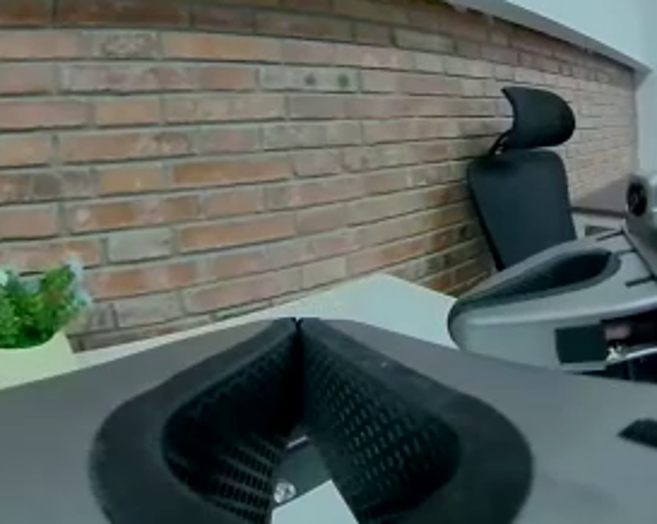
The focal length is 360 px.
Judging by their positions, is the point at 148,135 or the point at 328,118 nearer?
the point at 148,135

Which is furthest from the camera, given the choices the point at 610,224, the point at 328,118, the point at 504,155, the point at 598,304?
the point at 610,224

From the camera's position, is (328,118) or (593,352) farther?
(328,118)

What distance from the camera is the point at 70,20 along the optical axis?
42.3 centimetres

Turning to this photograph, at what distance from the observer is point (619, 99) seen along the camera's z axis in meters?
1.794

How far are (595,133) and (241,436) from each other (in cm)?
215.1

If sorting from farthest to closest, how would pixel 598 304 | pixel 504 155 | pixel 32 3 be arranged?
pixel 504 155 > pixel 32 3 > pixel 598 304

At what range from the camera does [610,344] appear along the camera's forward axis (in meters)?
0.150

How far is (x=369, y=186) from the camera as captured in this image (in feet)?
2.760

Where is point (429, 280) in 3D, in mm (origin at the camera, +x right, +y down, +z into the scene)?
(280, 56, 1034)

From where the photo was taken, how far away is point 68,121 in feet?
1.563

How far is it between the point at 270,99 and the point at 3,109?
48.7 centimetres

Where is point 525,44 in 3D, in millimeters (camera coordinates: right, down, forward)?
(762, -752, 1101)

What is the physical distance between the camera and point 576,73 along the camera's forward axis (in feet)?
4.518

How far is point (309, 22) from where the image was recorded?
651mm

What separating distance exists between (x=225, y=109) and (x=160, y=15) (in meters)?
0.215

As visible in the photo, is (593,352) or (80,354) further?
(80,354)

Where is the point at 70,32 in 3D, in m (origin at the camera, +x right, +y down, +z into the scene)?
(-0.433, -0.356, 0.431)

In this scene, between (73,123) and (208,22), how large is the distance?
310 mm

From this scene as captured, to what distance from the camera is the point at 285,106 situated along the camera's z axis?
26.68 inches

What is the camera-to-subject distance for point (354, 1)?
2.277 feet

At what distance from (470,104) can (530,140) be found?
209mm

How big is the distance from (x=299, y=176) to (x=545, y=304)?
62.4cm
